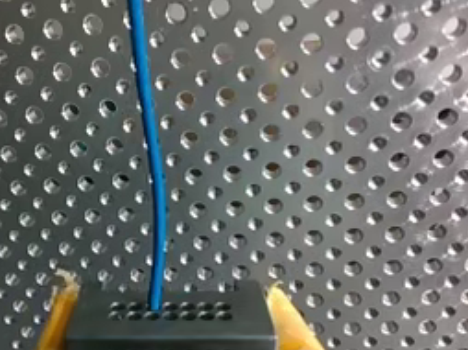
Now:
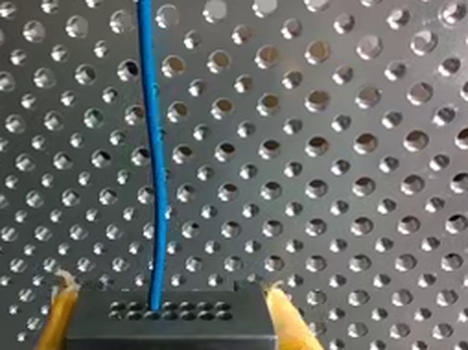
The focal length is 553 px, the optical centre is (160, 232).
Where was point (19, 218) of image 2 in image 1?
[12, 237]
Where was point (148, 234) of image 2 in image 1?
[128, 248]
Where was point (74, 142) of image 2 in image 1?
[61, 169]
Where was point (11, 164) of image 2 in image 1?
[6, 189]
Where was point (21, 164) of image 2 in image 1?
[14, 189]
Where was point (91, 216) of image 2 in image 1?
[77, 233]
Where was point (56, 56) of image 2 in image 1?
[44, 95]
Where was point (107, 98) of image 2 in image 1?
[90, 131]
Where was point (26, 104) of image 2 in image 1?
[18, 136]
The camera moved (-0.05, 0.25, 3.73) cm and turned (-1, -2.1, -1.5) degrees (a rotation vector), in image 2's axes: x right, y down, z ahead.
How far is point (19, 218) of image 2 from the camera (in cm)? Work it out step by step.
Match in image 1: (12, 237)
Lens distortion: small
With the camera's turn undone = (12, 237) rotated by (1, 2.1, 1.5) degrees = (34, 224)
Disparity in x = 34 - 19 = 15 px
Pixels from centre = 34 - 160 = -126 px
Depth = (focal length * move right - pixels from centre * move ahead) / disparity = (553 * (-0.05) - (-126) * 3.73) / 15 = (-27.65 - (-469.98)) / 15 = 442.33 / 15 = 29.5 cm
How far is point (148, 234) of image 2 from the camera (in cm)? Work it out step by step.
Match in image 1: (128, 248)
Lens distortion: small
With the camera's turn undone = (128, 248) rotated by (1, 2.1, 1.5) degrees = (148, 238)
Disparity in y = 238 - 234 = 4 px, too small to triangulate
Depth by eye ≈ 28.5 cm
